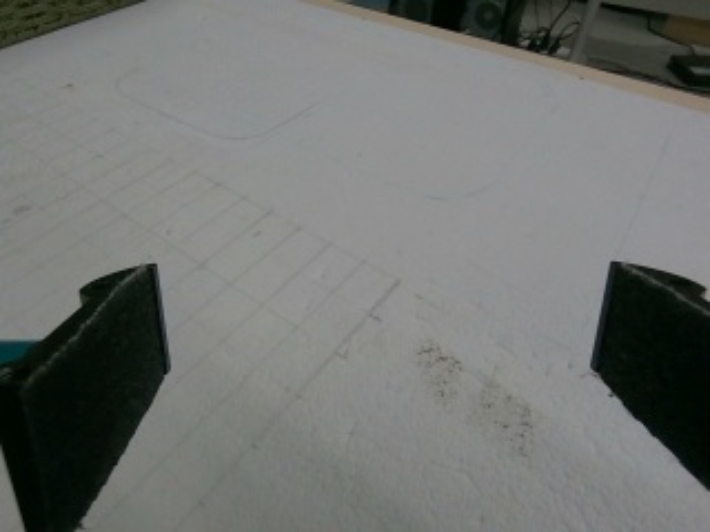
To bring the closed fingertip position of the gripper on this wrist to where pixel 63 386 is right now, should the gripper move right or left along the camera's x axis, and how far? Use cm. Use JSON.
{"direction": "left", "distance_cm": 4.0}

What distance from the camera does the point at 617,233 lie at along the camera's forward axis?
24.8 centimetres

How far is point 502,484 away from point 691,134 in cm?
27.9

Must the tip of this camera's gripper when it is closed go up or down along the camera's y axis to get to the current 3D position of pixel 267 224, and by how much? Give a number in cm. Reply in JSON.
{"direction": "up", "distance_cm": 2.7}

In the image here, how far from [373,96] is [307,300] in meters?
0.191

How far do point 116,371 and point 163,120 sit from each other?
0.902 feet

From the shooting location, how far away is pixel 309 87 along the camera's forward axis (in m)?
0.347

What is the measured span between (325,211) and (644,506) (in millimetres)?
177

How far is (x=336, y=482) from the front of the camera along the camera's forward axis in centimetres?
15.7

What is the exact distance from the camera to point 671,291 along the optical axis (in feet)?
0.262

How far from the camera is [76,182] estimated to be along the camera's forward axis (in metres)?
0.261

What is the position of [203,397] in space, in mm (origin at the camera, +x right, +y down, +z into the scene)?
(-56, 49, 175)

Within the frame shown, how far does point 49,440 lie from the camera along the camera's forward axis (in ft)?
0.187

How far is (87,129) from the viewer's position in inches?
11.75

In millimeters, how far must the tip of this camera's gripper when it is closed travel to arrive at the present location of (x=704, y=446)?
66

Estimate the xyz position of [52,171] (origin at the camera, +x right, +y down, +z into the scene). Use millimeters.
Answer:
(-174, -54, 266)

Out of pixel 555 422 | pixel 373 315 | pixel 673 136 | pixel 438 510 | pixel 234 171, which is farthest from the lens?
pixel 673 136

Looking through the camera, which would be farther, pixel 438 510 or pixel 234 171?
pixel 234 171

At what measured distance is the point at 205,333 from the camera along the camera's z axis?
0.638 feet

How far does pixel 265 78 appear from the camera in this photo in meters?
0.355

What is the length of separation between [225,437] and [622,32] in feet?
8.421

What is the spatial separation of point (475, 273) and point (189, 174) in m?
0.166

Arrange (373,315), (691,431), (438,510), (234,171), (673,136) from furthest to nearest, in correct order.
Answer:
(673,136), (234,171), (373,315), (438,510), (691,431)

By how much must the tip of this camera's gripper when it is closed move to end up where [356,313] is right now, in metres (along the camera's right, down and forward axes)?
(-0.002, 0.014, 0.093)

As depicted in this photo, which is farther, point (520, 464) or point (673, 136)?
point (673, 136)

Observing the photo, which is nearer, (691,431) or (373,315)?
(691,431)

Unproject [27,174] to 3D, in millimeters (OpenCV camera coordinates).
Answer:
(-187, -53, 264)
